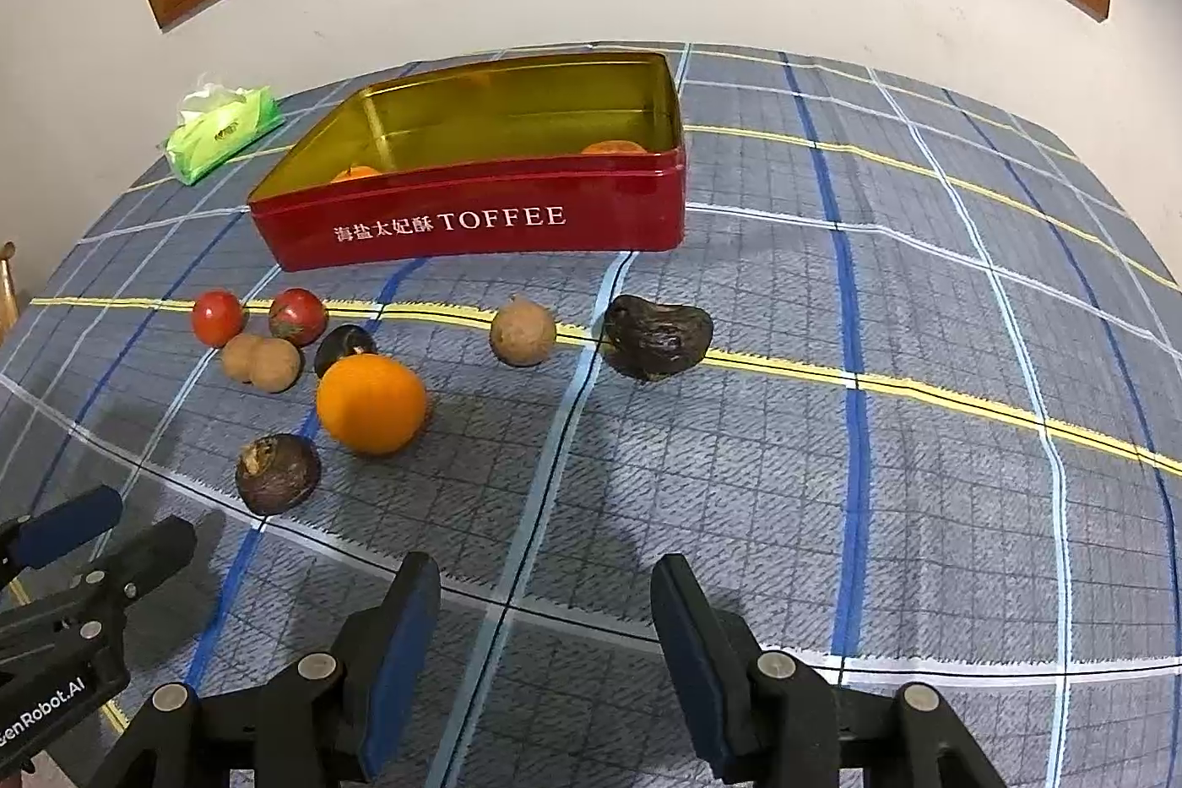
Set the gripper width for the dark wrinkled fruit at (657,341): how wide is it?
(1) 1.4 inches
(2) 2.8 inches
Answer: 1
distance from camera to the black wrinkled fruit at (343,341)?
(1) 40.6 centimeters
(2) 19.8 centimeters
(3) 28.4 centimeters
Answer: 2
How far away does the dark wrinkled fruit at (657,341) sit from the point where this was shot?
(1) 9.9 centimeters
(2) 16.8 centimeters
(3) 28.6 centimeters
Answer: 2
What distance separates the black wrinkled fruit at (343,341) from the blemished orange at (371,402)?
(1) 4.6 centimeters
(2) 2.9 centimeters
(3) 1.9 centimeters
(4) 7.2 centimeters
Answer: 1
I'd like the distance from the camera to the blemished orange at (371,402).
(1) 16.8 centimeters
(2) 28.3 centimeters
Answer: 1
